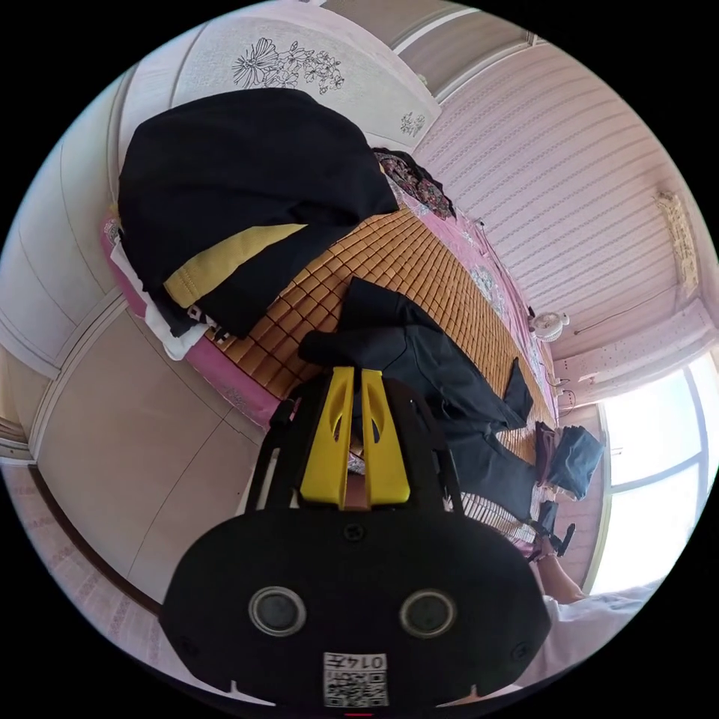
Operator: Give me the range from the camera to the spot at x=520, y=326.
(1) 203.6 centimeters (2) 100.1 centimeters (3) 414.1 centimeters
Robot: 2
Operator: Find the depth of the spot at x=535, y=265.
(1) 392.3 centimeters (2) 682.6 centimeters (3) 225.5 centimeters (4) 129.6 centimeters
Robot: 4
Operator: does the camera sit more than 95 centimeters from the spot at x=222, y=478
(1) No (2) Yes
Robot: 1
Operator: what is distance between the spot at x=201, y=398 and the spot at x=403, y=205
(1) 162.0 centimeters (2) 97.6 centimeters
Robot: 2
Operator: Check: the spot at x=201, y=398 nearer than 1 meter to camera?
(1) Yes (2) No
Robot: 1
